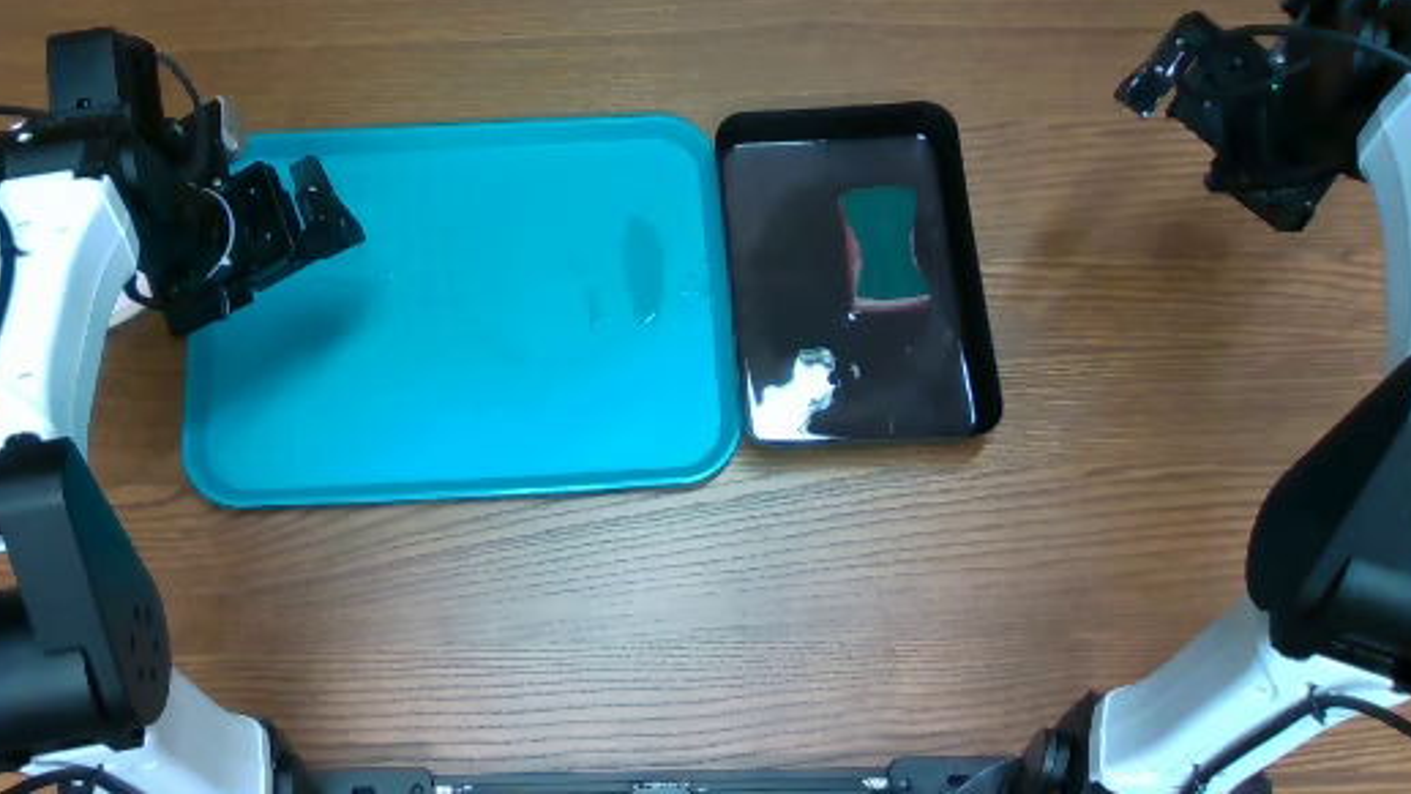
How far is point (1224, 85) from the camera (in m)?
0.742
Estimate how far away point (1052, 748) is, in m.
0.699
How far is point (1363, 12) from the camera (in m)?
0.652
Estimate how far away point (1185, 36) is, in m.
0.760
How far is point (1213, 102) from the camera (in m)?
0.742
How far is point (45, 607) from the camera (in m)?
0.449
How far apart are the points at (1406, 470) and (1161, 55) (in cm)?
38.0
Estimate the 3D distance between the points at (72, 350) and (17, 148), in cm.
13.7
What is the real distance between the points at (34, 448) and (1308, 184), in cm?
71.7
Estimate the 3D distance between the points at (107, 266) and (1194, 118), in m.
0.615
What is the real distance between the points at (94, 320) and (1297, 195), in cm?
68.3
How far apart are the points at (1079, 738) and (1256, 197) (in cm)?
34.3
